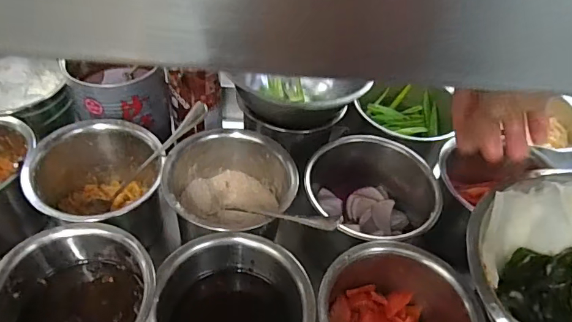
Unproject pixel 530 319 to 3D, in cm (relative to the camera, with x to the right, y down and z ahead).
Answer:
(18.2, 11.9, 33.4)

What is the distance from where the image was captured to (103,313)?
1.109 ft

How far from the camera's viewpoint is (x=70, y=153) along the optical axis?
0.411 m

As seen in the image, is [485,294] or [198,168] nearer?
[485,294]

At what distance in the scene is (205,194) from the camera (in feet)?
1.426

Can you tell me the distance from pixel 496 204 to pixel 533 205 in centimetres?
4.6

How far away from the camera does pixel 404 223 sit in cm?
45.2

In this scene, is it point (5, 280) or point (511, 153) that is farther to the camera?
point (511, 153)

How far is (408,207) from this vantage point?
0.462m

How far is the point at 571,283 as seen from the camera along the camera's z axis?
0.343 metres

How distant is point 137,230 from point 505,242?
32.6 cm

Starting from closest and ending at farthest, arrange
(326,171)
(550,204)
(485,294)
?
(485,294) < (550,204) < (326,171)

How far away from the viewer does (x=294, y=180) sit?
400 mm

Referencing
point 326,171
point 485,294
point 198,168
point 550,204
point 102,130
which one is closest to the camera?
point 485,294

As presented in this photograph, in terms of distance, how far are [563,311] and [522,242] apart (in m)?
0.057

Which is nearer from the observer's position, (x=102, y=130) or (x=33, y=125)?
(x=102, y=130)

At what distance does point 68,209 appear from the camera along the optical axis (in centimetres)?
43.4

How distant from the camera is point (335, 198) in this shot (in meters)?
0.466

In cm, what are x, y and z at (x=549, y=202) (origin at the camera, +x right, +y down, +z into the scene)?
(20.6, 3.4, 35.6)

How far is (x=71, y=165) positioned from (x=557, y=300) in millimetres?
431

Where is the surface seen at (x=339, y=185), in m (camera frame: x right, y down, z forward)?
(0.057, 0.028, 0.483)

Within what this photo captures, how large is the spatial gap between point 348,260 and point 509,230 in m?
0.132

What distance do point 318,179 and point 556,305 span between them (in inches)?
9.40
